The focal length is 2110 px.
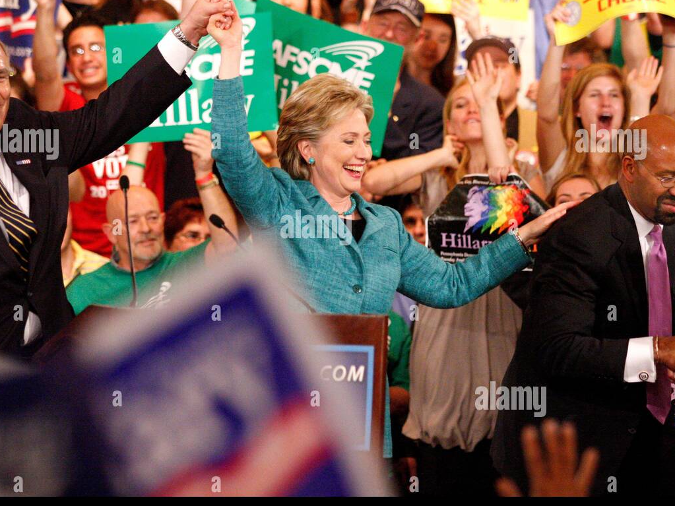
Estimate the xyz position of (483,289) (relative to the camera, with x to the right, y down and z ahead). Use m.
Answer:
(0.42, 0.10, 6.11)

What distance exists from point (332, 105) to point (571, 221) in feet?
2.90

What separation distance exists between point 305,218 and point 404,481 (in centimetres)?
296

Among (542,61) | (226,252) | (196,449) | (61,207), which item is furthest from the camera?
(542,61)

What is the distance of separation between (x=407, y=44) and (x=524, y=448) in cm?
348

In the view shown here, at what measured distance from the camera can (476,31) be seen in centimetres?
945

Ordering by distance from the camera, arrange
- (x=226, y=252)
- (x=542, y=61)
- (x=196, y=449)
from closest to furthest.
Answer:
(x=196, y=449) < (x=226, y=252) < (x=542, y=61)

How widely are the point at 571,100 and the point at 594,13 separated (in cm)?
42

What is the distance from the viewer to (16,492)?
15.2ft

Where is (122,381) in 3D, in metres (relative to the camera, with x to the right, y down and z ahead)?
(-0.47, 0.28, 4.59)

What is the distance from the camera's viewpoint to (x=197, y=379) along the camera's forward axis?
4.63 metres

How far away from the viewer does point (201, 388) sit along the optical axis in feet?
15.2

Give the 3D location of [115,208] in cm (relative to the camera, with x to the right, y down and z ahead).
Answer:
(-95, -19, 902)

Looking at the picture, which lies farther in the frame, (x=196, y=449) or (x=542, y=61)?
(x=542, y=61)

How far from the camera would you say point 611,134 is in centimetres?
734

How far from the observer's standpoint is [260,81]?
8624mm

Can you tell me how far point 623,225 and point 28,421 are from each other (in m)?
2.17

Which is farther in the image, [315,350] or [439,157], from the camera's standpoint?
[439,157]

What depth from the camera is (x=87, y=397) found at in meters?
4.57

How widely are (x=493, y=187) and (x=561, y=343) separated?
2.46 metres

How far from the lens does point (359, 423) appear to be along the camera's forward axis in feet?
15.2

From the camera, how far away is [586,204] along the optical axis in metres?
6.25
